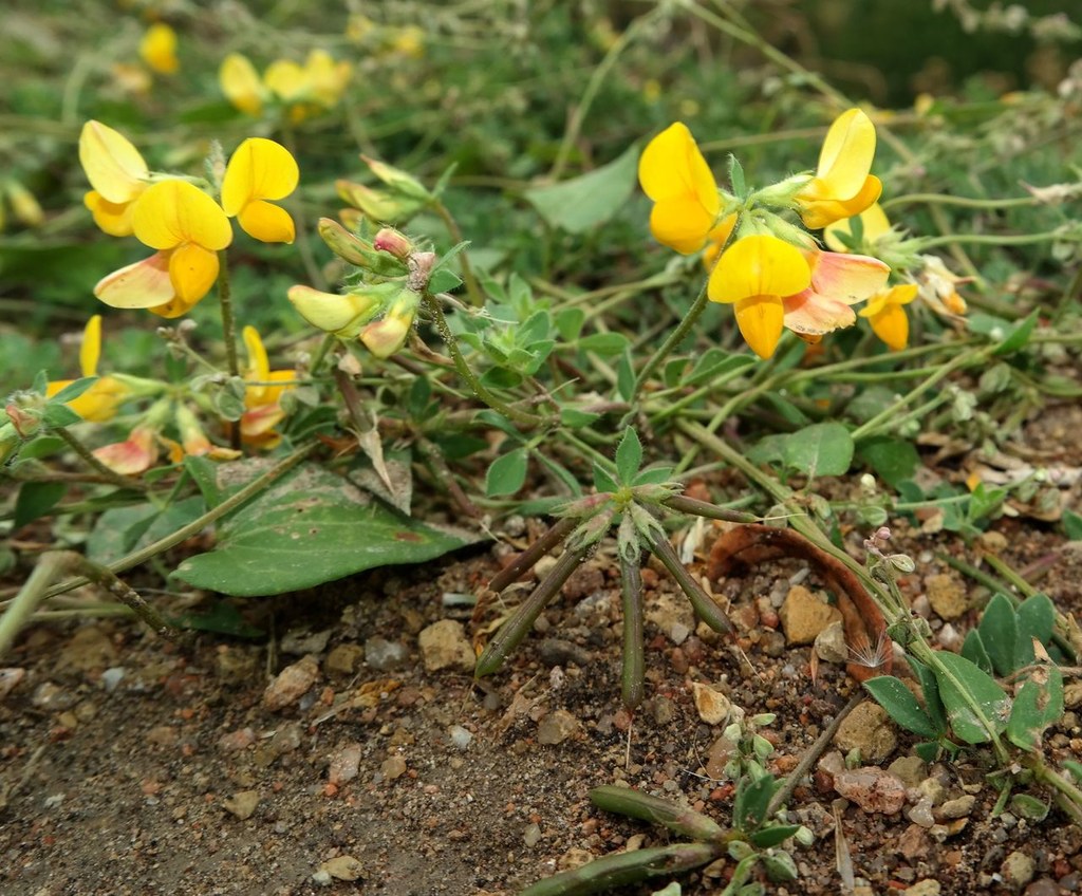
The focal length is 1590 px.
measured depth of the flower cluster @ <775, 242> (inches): 7
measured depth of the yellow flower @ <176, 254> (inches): 8
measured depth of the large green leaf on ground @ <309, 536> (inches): 9
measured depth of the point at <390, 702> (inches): 8
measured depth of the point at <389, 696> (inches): 8
